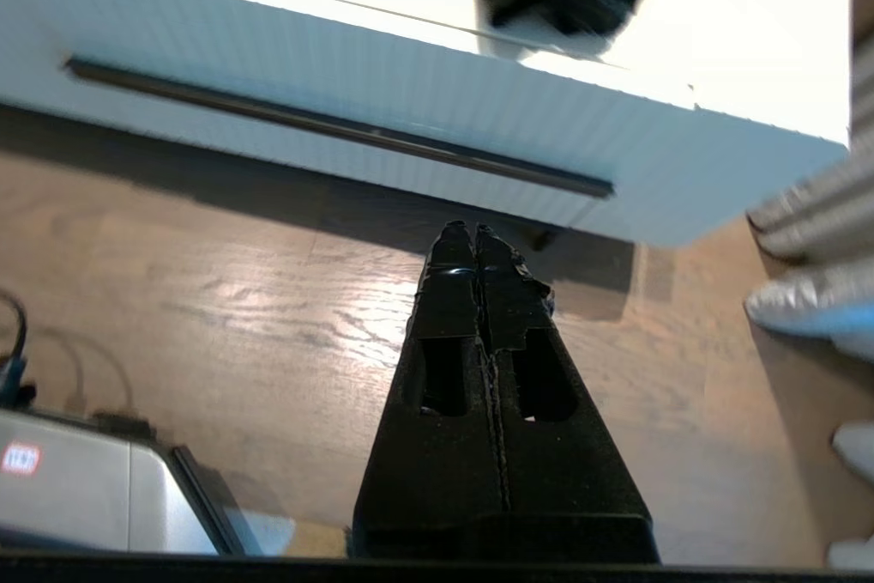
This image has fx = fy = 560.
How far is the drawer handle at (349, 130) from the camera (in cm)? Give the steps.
True span ≈ 58.9 cm
Endpoints: (63, 64), (612, 191)
Span in pixels = √((612 − 63)² + (191 − 64)²) = 563 px
Depth = focal length × true span / span in pixels = 560 × 58.9 / 563 = 58.6 cm
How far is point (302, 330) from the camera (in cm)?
79.2
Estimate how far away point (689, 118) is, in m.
0.47
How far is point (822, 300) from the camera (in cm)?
71.7
